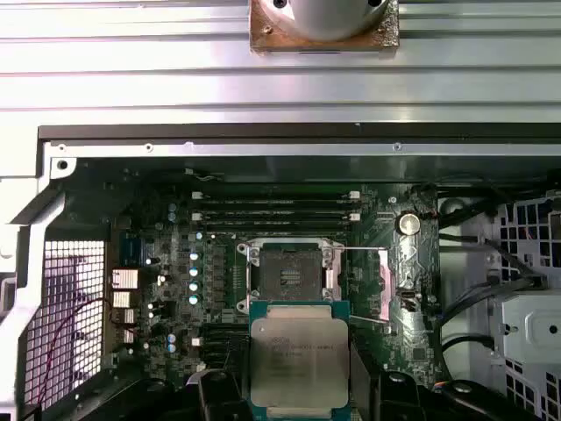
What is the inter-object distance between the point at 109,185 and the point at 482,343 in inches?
14.30

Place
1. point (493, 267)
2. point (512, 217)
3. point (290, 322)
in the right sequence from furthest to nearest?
point (493, 267) > point (512, 217) > point (290, 322)

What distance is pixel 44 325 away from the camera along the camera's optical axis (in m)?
0.228

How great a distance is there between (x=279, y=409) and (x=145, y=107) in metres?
0.325

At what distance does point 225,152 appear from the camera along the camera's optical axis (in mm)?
192

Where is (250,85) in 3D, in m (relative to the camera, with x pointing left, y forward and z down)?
(0.030, 0.366, -0.136)

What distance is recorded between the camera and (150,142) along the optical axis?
19.3 cm

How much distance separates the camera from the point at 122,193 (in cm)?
27.9

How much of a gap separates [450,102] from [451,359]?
0.852 ft

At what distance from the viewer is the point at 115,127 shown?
194mm

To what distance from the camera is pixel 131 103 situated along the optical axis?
1.203 ft

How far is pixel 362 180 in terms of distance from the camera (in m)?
0.332

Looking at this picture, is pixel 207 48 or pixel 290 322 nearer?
pixel 290 322

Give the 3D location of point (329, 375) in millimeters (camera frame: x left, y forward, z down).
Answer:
(-22, 149, 70)

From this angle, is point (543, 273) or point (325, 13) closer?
point (543, 273)

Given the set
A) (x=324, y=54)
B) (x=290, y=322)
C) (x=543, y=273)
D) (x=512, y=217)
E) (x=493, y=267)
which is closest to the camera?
(x=290, y=322)

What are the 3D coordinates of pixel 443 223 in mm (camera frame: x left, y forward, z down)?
(-164, 344, 9)

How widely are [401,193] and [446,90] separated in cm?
12.5

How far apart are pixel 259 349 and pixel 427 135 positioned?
14.1 cm

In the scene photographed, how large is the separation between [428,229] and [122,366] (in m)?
0.313

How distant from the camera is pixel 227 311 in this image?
33.2 centimetres

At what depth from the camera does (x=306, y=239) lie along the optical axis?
1.096 ft

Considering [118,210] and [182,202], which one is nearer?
[118,210]
